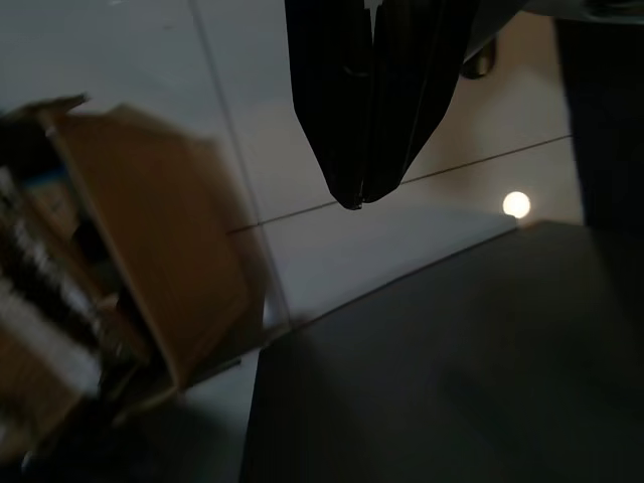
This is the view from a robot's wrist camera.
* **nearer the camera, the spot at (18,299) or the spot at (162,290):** the spot at (18,299)
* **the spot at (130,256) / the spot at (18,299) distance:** 7 cm
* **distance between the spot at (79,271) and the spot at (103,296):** 2 cm
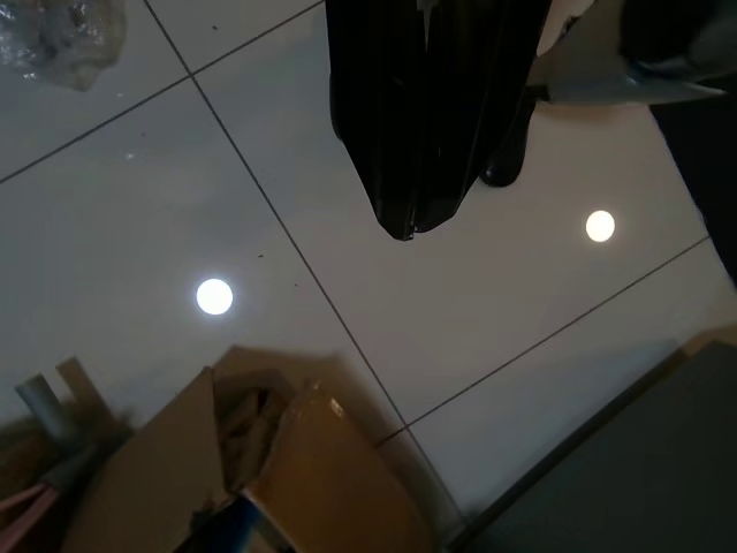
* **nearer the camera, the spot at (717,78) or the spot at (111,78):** the spot at (717,78)
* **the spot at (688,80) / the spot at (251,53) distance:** 47 cm
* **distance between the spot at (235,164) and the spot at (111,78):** 17 cm
